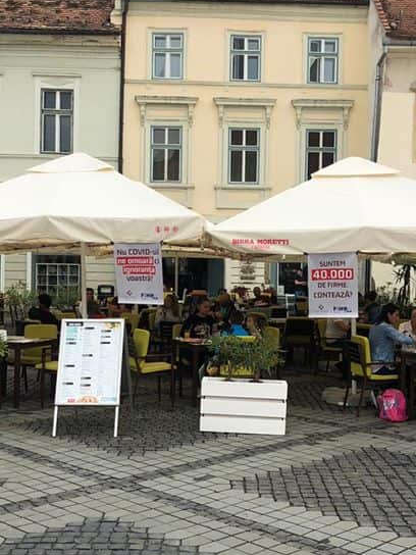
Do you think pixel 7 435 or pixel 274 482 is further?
pixel 7 435

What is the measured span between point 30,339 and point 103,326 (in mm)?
2776

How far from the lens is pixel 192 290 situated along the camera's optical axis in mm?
25403

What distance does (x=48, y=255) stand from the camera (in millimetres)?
25249

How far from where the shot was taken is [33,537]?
547 cm

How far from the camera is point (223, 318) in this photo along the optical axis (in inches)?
539

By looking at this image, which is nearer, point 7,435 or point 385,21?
point 7,435

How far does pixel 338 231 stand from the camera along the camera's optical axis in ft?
29.6

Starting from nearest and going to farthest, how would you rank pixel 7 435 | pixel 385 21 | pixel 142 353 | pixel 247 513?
pixel 247 513
pixel 7 435
pixel 142 353
pixel 385 21

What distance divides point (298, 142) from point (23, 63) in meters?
8.24

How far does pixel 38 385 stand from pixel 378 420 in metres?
5.37

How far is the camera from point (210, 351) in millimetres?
9675

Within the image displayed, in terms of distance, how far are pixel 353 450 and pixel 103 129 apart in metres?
18.1

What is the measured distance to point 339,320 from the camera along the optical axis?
44.0ft

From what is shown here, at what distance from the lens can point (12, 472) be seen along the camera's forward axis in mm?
7185

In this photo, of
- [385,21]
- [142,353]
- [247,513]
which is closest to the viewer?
[247,513]

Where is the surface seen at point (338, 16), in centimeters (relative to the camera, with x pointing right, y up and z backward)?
(383, 767, -2476)

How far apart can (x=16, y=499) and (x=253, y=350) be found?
11.4 feet

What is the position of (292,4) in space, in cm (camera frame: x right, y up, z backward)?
(246, 797, -2462)

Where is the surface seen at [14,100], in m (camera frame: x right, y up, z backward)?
(-5.56, 5.09, -24.52)

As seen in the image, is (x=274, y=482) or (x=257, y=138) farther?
(x=257, y=138)

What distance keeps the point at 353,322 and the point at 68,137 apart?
1550 cm

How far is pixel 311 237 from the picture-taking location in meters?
9.15
